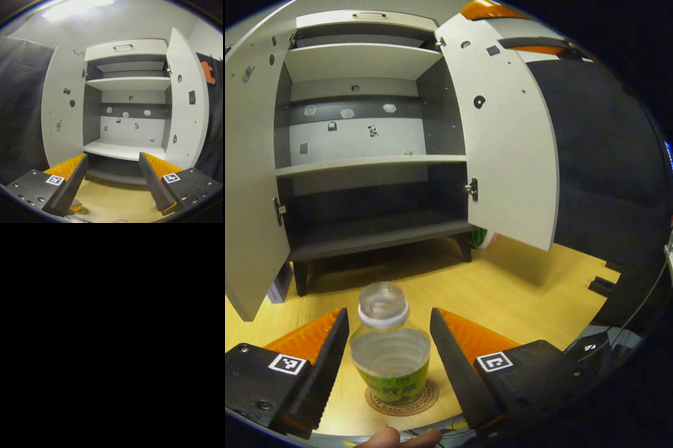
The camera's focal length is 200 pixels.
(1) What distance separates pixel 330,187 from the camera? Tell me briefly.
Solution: Along the camera's viewing axis, pixel 330,187 is 52.9 cm out.
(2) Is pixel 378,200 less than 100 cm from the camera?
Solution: yes
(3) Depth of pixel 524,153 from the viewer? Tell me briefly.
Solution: The z-distance from the camera to pixel 524,153 is 34.1 cm.
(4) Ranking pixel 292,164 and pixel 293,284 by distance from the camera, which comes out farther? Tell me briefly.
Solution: Between pixel 293,284 and pixel 292,164, the one that lies farther from the camera is pixel 292,164.
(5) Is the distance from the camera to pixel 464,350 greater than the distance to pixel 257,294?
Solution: no
